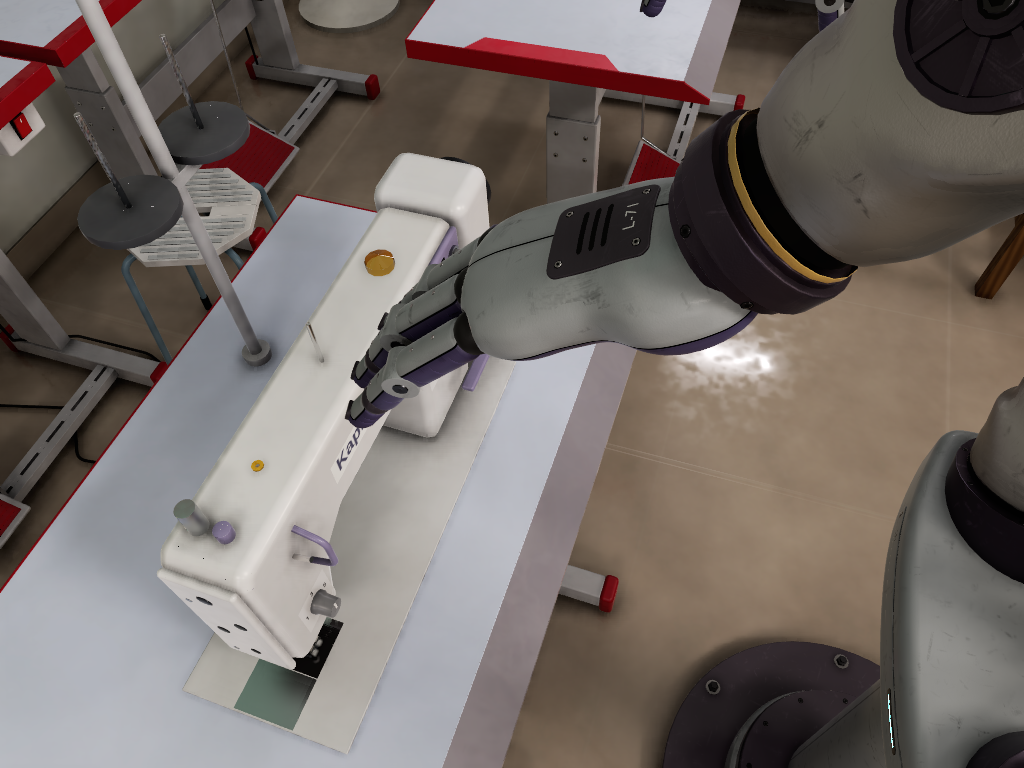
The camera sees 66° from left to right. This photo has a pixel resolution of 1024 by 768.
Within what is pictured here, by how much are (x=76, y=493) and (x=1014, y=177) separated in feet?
3.165

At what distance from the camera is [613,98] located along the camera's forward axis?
8.450ft

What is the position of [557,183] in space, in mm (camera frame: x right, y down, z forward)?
(111, -489, 1919)

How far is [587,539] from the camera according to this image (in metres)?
1.661

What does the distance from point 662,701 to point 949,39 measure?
1469mm

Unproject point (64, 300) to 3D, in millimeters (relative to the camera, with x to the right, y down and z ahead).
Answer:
(-1214, -226, 2132)

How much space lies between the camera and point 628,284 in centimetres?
25.6

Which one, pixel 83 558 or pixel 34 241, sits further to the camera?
pixel 34 241

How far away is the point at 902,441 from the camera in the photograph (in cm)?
177.2

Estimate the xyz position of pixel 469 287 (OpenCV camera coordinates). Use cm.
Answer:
(-1.6, -3.7, 30.3)

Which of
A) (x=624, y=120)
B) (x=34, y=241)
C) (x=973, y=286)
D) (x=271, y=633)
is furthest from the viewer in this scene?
(x=624, y=120)

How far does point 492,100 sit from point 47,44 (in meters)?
1.414

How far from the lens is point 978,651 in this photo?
2.313ft

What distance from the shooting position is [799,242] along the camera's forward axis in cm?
22.1

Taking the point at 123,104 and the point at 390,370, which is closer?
the point at 390,370

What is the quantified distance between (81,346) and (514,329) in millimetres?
1982

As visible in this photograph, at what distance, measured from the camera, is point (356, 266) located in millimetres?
746

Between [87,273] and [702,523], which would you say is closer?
[702,523]

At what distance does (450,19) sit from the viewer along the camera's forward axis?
1471 millimetres

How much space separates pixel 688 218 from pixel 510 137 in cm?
235.5

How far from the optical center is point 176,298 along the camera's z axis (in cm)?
212.0

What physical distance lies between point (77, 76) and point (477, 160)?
1077mm

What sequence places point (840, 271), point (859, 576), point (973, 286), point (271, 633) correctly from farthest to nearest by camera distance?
point (973, 286) > point (859, 576) > point (271, 633) > point (840, 271)
